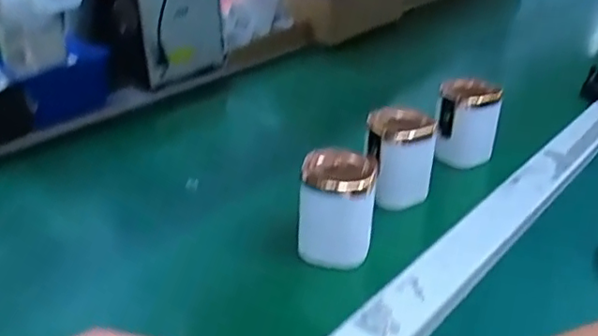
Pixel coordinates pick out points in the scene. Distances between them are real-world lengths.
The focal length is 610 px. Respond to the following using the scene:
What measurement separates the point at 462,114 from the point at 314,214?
21.4 cm

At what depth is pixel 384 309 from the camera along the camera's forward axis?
0.415 m

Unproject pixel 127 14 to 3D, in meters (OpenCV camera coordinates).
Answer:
(-0.190, -0.170, 0.673)

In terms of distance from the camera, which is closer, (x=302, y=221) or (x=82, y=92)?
(x=302, y=221)

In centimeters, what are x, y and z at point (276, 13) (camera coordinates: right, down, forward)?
(-3.3, -22.2, 87.5)

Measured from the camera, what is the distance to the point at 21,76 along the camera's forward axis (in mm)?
614

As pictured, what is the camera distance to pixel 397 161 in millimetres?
517

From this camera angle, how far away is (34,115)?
0.636 m

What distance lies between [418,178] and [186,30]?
35.7cm

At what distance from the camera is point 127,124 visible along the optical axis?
2.342 feet

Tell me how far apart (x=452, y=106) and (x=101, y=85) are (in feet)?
1.290

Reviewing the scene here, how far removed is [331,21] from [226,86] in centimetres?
22.8

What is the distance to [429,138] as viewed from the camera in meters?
0.505

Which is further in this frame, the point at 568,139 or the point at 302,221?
the point at 568,139

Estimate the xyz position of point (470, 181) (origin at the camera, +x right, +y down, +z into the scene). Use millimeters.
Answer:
(172, 14, 612)

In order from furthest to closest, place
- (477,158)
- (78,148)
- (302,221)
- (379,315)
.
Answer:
1. (78,148)
2. (477,158)
3. (302,221)
4. (379,315)

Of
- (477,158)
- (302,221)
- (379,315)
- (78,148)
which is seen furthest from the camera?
(78,148)

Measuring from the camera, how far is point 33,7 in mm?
596

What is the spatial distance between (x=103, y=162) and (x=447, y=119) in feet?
1.218

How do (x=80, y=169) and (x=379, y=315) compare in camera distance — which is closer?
(x=379, y=315)

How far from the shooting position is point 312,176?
446 millimetres

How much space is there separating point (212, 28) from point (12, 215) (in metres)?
0.322

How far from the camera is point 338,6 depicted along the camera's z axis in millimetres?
898
